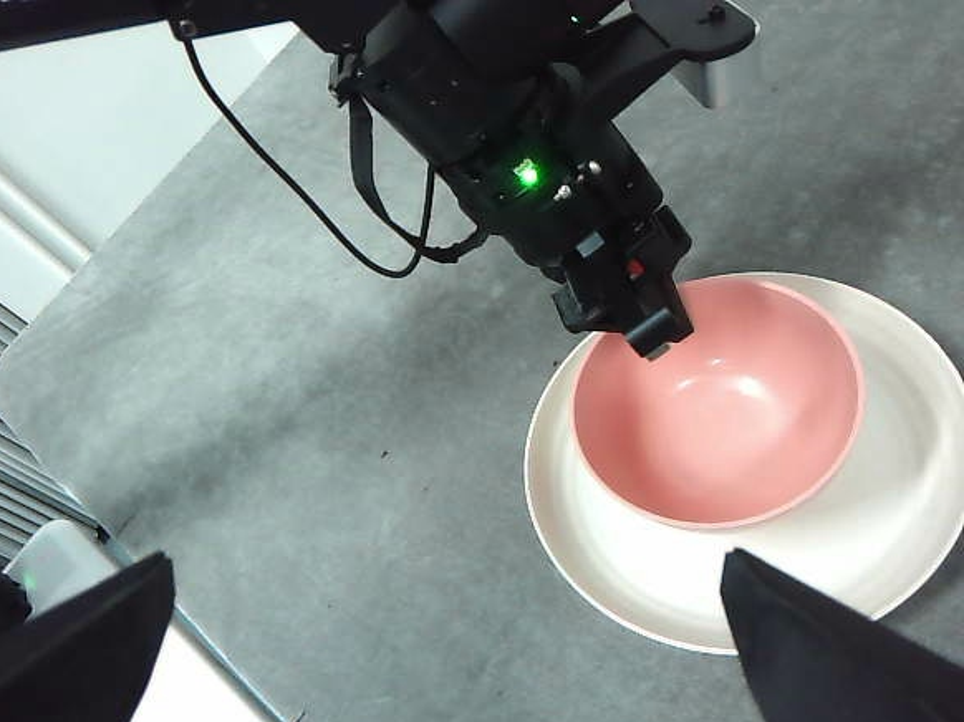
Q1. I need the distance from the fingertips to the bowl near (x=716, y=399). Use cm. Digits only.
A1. 30.3

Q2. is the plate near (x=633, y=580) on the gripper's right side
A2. Yes

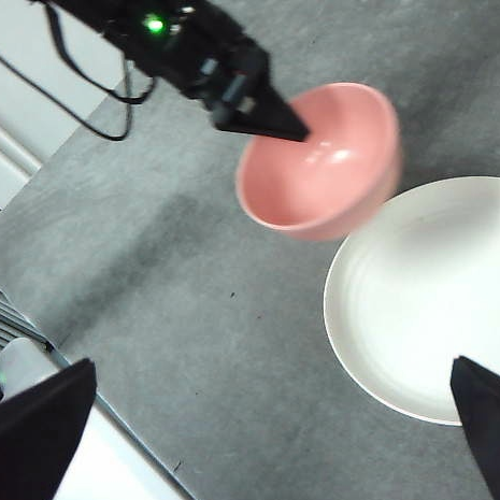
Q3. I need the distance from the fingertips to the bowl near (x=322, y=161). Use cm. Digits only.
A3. 30.8

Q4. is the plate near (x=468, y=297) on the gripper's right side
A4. Yes

